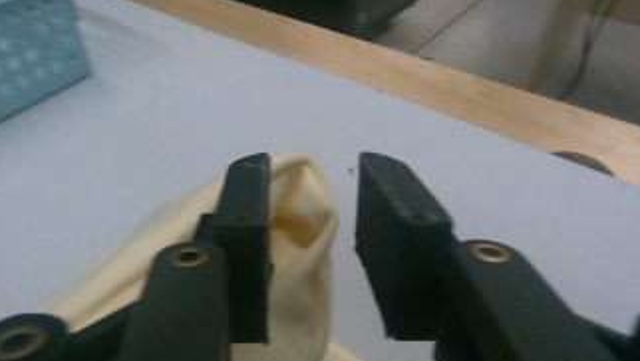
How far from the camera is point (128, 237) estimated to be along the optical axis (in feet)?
0.81

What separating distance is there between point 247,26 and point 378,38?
150.8cm

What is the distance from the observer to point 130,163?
0.960 ft

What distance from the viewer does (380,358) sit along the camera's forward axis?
200 mm

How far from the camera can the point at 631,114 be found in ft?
4.93

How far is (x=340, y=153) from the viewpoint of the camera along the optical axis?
11.93 inches

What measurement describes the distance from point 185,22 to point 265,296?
43.2 centimetres

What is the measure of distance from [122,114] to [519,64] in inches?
68.45

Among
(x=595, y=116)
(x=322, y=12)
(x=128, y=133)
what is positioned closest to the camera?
(x=128, y=133)

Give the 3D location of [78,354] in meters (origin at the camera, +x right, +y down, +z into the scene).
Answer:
(-0.035, 0.025, 0.059)

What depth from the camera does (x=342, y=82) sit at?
1.211 ft

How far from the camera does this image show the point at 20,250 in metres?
0.24

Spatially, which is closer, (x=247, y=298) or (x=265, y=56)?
(x=247, y=298)

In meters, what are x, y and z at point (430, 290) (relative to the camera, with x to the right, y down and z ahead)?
(0.021, 0.021, 0.083)

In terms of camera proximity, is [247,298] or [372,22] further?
[372,22]

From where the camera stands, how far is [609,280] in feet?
0.77

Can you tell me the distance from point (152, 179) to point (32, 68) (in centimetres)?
15.0

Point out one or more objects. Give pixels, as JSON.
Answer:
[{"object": "cloth", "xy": [301, 209]}]
